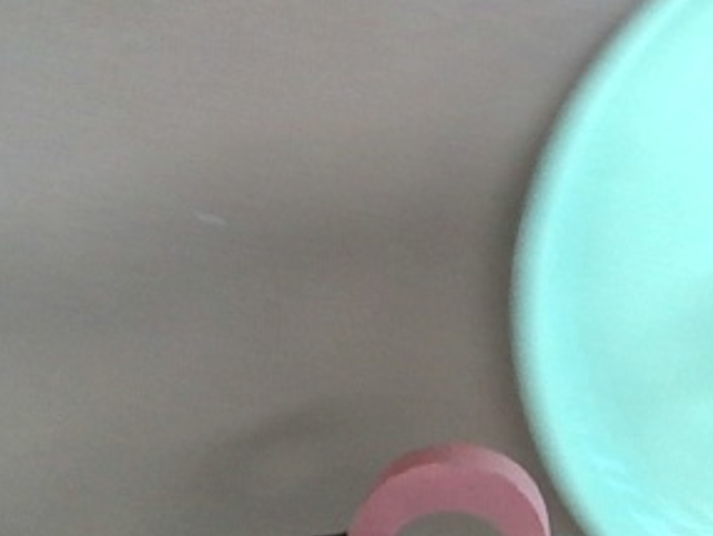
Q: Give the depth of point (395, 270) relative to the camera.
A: 25.3 centimetres.
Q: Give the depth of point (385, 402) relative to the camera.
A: 26.1 centimetres.
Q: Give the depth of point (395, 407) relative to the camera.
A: 26.1 centimetres.
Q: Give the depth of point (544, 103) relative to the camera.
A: 23.7 centimetres.
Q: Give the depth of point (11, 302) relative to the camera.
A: 27.1 centimetres.
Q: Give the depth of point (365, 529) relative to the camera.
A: 15.2 centimetres.
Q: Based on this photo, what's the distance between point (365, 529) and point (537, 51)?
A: 13.2 centimetres.
